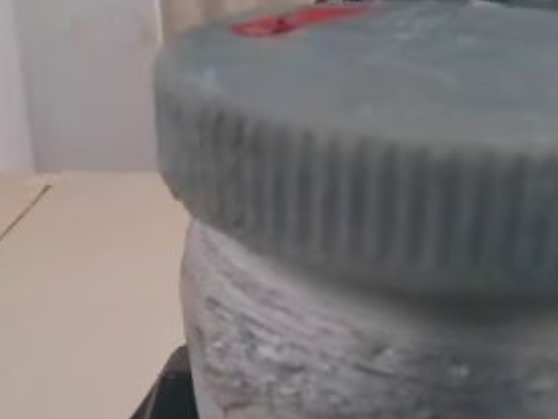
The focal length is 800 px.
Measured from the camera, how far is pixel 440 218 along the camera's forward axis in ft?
0.176

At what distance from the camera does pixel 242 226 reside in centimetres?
5.6

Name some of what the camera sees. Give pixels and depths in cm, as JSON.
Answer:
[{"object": "grey lid", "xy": [482, 146], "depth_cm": 5.4}]

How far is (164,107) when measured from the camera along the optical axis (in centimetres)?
6.1

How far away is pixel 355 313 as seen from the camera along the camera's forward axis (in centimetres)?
5.5

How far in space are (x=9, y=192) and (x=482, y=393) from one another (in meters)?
0.661

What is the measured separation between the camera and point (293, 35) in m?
0.067

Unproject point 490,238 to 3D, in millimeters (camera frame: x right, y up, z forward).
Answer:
(14, -2, 53)

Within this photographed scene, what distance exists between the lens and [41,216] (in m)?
0.616

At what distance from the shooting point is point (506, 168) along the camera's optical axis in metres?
0.054

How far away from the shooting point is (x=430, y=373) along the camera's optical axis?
53mm

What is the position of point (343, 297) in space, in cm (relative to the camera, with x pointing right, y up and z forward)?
(0.5, -0.6, 5.5)
